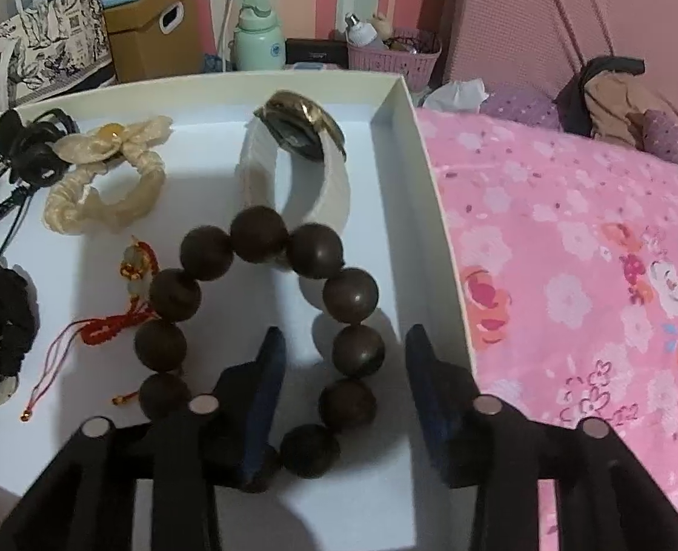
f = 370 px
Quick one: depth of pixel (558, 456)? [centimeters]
6.7 cm
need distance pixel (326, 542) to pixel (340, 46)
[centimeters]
84.2 cm
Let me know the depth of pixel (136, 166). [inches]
6.4 in
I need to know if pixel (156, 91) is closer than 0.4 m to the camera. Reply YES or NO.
YES
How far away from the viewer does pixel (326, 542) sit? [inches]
4.1 in
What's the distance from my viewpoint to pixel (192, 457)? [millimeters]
64 mm
